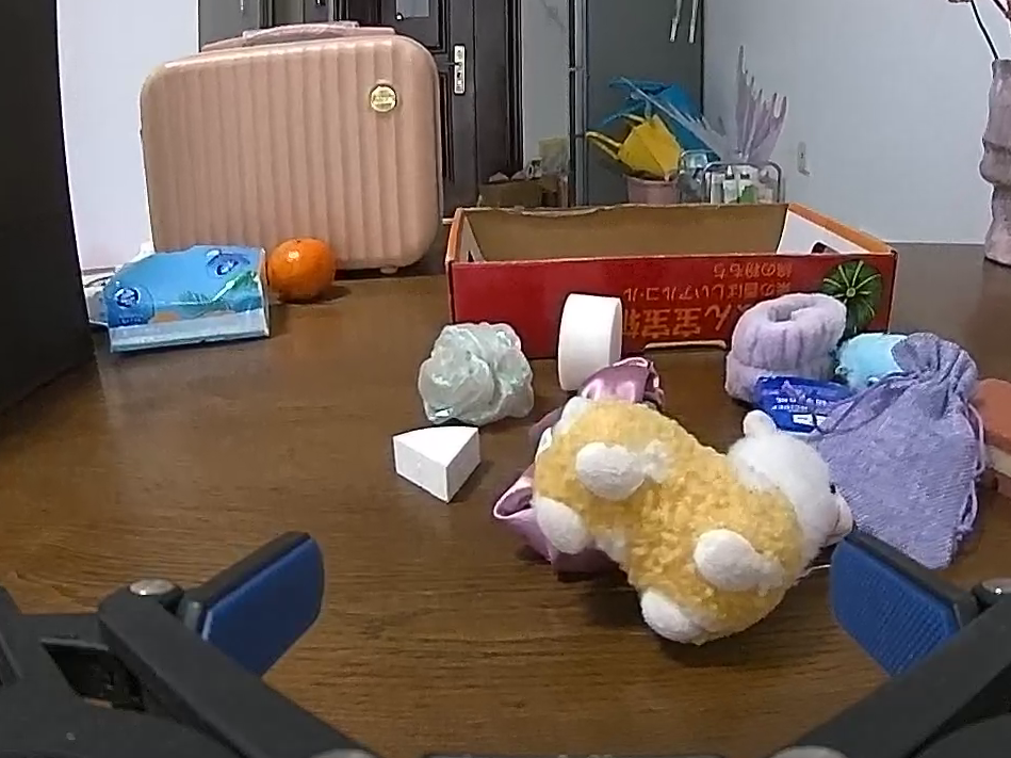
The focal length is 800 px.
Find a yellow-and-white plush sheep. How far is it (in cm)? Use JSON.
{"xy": [681, 516], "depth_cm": 25.6}
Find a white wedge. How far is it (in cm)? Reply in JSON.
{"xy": [436, 457], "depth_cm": 36.9}
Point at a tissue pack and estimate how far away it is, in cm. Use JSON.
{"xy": [185, 297], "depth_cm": 55.7}
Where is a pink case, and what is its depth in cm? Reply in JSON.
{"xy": [292, 143], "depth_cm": 70.9}
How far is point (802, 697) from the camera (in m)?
0.241
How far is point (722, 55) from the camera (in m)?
2.882
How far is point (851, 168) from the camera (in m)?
1.828
